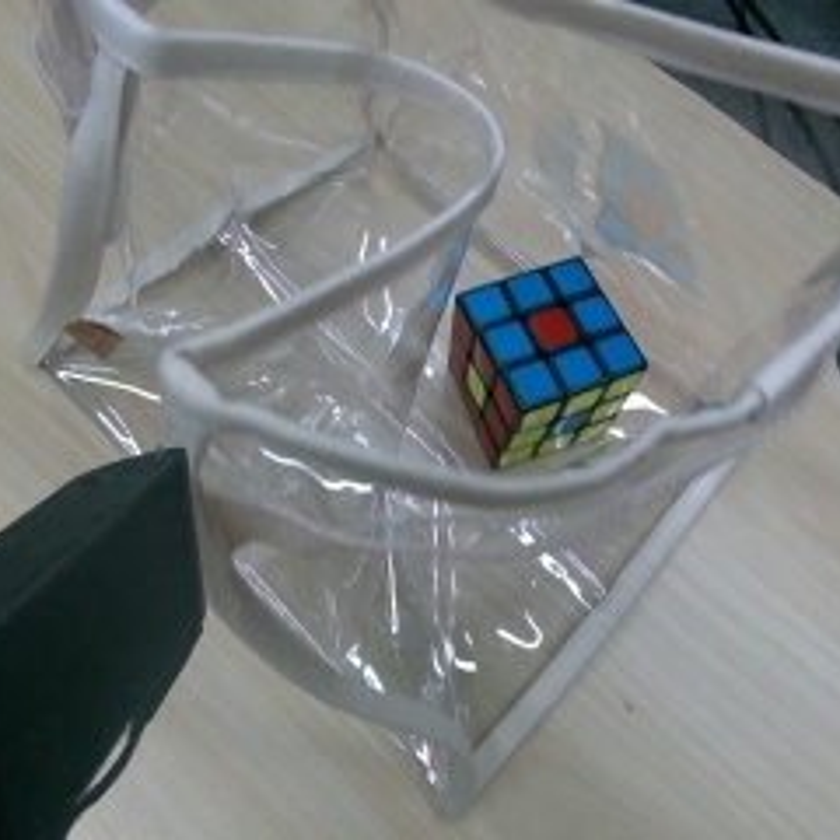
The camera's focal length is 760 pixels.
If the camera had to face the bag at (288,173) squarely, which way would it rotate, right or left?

left

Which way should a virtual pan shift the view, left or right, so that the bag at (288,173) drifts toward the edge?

right

